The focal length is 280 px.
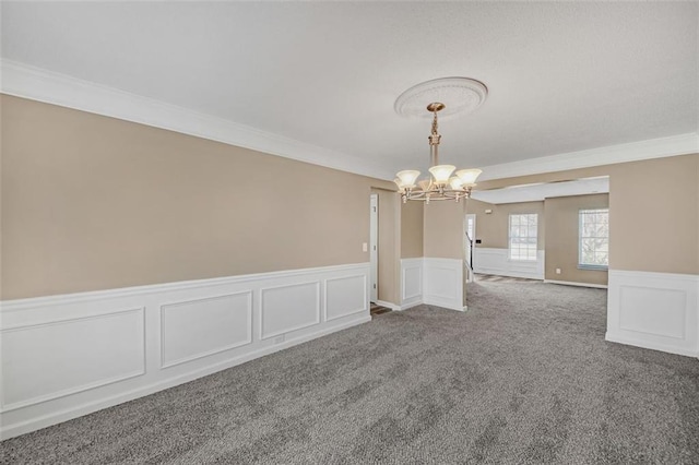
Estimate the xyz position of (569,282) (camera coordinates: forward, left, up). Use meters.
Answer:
(7.49, -5.87, -1.33)

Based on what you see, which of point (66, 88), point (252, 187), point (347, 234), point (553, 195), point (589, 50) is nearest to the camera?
point (589, 50)

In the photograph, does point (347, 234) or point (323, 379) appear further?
point (347, 234)

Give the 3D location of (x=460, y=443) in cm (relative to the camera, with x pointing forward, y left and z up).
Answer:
(184, -72, -138)

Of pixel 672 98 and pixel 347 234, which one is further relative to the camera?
pixel 347 234

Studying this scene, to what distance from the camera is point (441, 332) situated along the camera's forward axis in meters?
3.94

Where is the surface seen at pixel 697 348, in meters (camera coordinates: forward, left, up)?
(3.17, -3.93, -1.31)

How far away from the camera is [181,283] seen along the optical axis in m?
2.64

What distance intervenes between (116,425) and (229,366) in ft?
3.26

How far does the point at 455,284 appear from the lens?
202 inches

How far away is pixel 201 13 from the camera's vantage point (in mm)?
1453

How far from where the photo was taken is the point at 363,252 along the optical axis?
14.6 ft

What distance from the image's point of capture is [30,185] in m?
1.98

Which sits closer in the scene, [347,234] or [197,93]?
[197,93]

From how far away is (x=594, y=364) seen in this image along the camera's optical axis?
299cm

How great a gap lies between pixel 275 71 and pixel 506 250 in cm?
926

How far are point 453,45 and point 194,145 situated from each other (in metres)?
2.39

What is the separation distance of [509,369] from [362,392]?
1569 mm

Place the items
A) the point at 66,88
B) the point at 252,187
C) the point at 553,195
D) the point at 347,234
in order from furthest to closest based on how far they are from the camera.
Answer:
1. the point at 553,195
2. the point at 347,234
3. the point at 252,187
4. the point at 66,88

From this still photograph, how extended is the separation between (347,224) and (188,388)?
2675mm

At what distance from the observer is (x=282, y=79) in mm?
2072

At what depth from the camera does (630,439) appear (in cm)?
189

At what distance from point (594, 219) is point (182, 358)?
9165 mm
